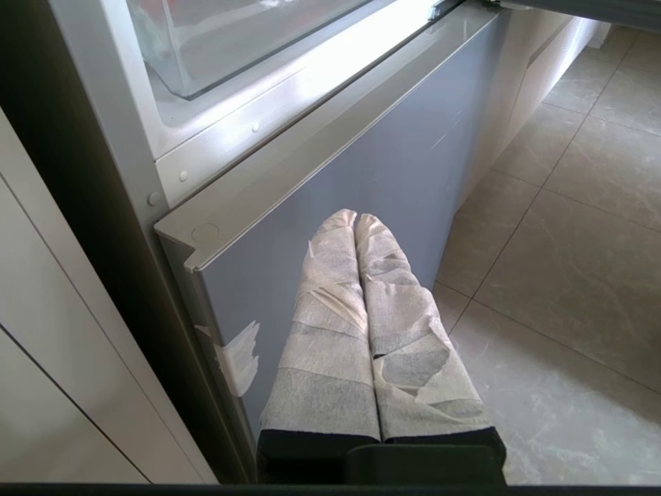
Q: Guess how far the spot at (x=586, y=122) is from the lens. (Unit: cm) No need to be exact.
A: The spot at (x=586, y=122) sits 183 centimetres from the camera.
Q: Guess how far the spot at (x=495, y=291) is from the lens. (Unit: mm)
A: From the viewpoint of this photo, the spot at (x=495, y=291) is 1266 millimetres away.
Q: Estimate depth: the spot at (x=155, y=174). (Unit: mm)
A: The camera sees the spot at (x=155, y=174) at a depth of 265 millimetres.
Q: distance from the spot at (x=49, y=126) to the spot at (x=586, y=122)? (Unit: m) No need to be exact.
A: A string stretched from the spot at (x=49, y=126) to the spot at (x=586, y=122) would measure 2.03 metres.
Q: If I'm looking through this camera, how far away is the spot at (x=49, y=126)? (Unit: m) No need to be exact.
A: Measured from the camera, the spot at (x=49, y=126) is 0.23 metres away.
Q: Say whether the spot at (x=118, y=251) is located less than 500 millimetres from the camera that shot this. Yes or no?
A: Yes
